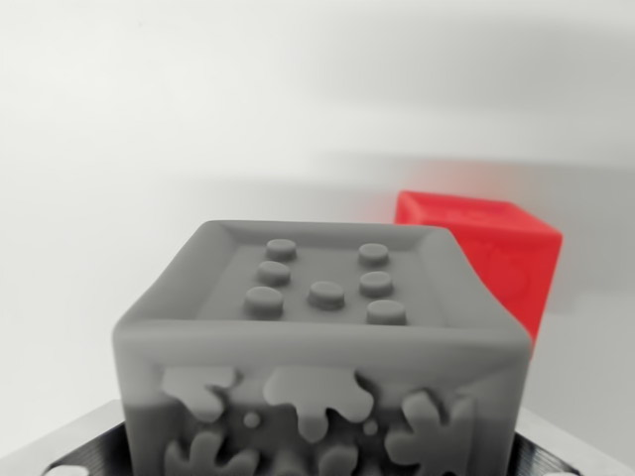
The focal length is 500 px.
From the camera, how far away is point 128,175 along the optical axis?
0.762ft

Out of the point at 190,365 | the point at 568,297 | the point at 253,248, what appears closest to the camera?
the point at 190,365

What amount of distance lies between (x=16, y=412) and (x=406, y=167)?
0.783ft

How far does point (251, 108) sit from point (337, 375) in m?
0.175

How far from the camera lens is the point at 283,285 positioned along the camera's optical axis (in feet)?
0.287

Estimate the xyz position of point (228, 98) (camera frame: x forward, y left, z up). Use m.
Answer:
(0.223, 0.043, 0.063)

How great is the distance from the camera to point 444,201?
227 millimetres

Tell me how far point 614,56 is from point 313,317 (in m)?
0.210

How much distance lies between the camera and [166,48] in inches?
8.56

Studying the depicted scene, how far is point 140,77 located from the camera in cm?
22.1

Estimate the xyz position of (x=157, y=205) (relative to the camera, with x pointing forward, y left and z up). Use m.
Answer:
(0.236, 0.079, 0.016)

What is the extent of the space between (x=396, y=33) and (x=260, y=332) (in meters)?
0.182

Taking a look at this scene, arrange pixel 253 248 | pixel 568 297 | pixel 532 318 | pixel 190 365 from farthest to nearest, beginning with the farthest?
1. pixel 568 297
2. pixel 532 318
3. pixel 253 248
4. pixel 190 365

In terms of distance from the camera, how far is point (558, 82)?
221 millimetres

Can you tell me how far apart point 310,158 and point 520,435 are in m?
0.167

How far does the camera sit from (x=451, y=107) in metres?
0.224

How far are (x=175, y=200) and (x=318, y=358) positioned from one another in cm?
18.3

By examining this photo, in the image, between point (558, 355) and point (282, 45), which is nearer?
point (282, 45)

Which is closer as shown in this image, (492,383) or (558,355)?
(492,383)

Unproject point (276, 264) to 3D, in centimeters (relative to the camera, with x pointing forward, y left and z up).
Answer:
(9.1, 0.9, -0.4)

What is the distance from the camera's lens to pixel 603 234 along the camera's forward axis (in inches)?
9.47

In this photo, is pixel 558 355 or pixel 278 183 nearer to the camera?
pixel 278 183

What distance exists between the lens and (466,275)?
90 millimetres
